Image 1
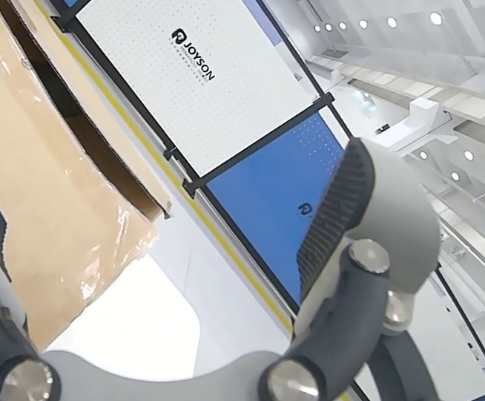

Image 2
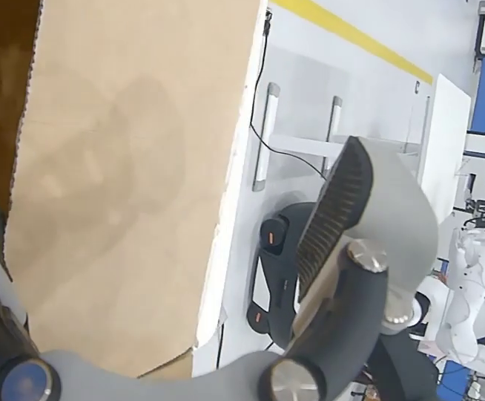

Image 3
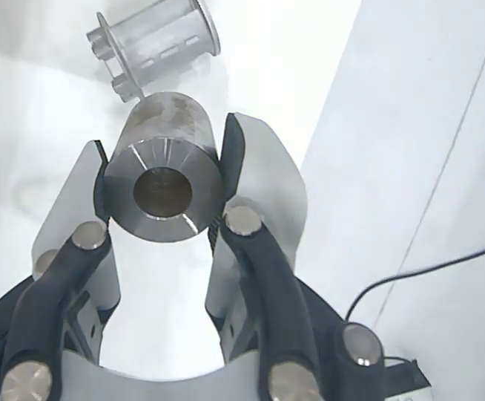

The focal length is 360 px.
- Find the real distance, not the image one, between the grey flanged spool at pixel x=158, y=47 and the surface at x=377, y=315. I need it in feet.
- 3.0 ft
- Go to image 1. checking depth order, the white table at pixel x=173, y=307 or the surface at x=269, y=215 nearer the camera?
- The white table at pixel x=173, y=307
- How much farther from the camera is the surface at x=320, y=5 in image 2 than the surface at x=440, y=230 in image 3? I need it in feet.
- 2.6 ft
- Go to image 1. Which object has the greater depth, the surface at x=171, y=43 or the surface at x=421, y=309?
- The surface at x=421, y=309
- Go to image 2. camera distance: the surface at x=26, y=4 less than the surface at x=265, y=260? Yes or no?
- Yes
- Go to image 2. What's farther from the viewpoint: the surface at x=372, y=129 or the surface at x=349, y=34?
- The surface at x=372, y=129
